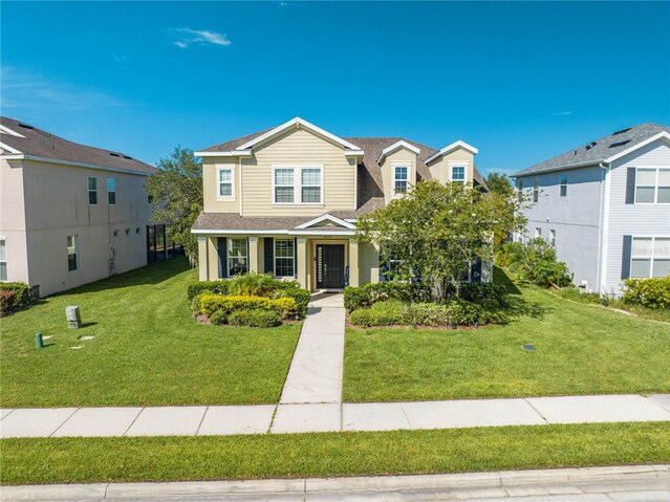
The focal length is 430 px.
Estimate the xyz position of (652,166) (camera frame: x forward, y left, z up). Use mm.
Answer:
(17296, -12785, 3419)

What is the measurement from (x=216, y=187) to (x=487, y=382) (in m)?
14.1

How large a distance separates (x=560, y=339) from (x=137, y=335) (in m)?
12.3

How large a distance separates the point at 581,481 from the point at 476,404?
237cm

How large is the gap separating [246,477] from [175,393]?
3.37 metres

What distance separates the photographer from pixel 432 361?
10575 mm

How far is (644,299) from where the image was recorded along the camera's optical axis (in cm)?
1633

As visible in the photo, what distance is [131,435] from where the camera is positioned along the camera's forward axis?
7.16 m

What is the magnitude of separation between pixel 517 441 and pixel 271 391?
185 inches

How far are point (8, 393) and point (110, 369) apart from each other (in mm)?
1897

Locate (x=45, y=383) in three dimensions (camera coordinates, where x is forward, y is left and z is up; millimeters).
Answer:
(9266, 6227, -2842)

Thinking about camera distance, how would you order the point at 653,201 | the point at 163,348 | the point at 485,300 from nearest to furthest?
the point at 163,348, the point at 485,300, the point at 653,201

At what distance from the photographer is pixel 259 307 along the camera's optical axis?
13.9m

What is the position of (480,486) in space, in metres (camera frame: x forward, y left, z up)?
(6.05, -2.05, -3.32)

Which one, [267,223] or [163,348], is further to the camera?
[267,223]

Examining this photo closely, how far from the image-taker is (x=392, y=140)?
22.3m

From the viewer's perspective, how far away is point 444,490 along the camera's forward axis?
234 inches

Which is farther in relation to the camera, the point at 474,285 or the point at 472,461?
the point at 474,285

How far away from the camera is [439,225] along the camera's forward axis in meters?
13.0

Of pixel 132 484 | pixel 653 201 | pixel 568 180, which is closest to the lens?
pixel 132 484

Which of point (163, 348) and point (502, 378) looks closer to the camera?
point (502, 378)

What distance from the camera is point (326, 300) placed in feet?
56.7

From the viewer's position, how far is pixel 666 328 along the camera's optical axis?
531 inches
